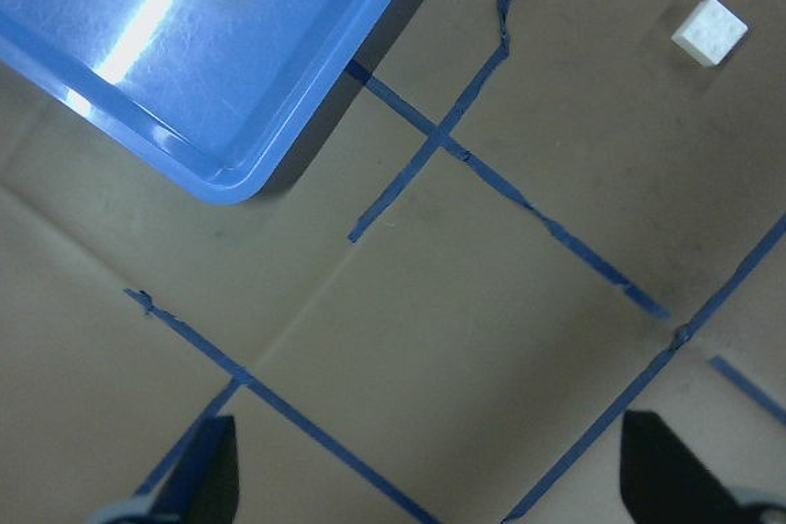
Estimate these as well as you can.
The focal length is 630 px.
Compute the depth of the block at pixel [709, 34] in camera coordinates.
0.423 metres
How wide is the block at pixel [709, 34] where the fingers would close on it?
0.035 metres
